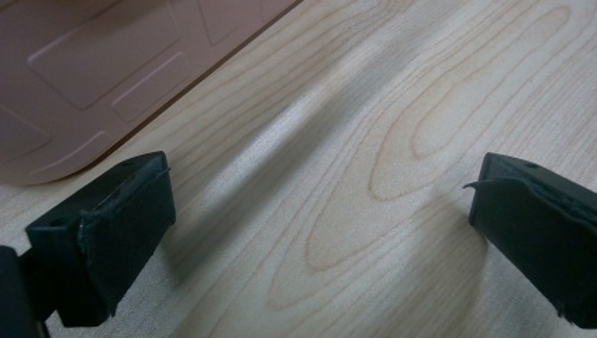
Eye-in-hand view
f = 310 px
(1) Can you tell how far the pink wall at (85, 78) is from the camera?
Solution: 3.0 in from the camera.
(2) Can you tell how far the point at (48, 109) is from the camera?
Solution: 3.0 in from the camera.
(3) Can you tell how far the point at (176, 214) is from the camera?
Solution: 3.8 in from the camera.
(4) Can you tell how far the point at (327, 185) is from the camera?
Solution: 4.0 in from the camera.
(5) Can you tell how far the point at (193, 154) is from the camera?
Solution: 4.1 in from the camera.
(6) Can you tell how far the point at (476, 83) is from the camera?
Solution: 4.6 in from the camera.
